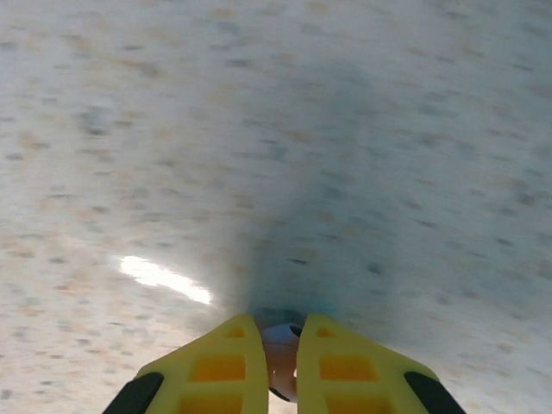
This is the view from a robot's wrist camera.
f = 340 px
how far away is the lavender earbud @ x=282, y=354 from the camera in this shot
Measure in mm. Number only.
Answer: 86
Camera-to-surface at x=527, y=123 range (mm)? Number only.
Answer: 79
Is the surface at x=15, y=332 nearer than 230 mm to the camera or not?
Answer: Yes
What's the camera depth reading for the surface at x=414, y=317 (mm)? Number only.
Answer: 93
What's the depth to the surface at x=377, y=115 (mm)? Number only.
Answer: 81
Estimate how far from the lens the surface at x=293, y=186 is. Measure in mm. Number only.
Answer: 86
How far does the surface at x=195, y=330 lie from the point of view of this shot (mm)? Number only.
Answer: 98
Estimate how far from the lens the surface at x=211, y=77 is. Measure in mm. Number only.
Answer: 80
